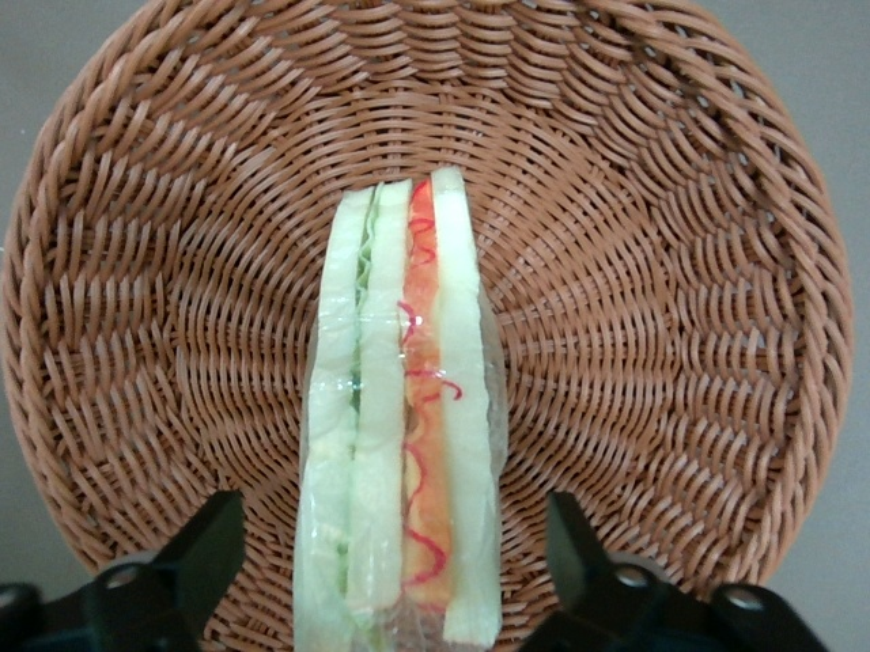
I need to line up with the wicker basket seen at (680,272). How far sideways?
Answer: Right: 109 mm
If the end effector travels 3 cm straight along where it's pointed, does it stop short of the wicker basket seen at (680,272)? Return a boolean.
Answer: True
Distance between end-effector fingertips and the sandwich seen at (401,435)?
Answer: 39 mm
